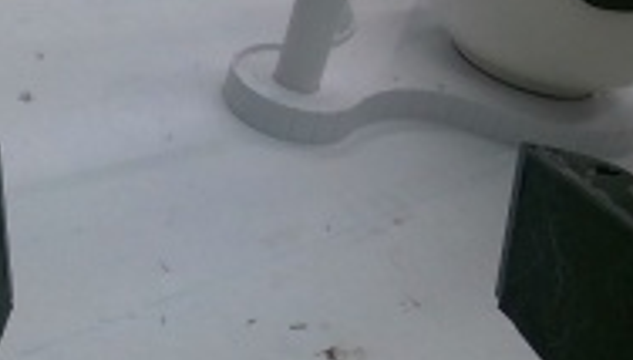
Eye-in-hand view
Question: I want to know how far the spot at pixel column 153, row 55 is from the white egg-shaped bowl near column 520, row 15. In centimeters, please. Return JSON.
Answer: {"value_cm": 16.0}

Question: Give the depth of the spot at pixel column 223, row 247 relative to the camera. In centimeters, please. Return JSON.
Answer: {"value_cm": 24.0}

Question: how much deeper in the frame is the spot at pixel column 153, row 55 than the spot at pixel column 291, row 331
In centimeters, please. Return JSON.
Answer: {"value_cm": 10.6}

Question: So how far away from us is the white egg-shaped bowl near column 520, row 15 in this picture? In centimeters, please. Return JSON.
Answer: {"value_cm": 33.1}

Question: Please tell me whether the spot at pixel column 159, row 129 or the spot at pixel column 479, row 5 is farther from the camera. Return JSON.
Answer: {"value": "spot at pixel column 479, row 5"}

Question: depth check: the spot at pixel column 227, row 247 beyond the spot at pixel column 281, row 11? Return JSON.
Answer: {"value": false}

